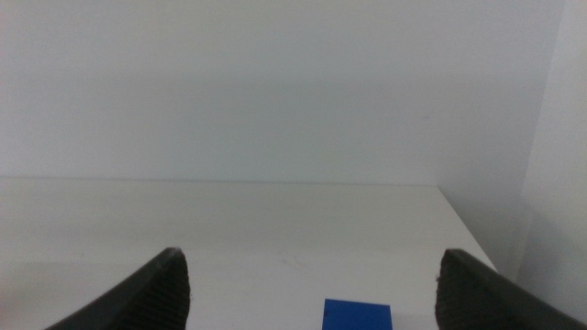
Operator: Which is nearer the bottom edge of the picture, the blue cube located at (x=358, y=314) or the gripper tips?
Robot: the blue cube located at (x=358, y=314)
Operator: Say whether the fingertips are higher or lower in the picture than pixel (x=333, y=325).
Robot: higher
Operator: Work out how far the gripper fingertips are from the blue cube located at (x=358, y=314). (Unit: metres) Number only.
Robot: 0.233
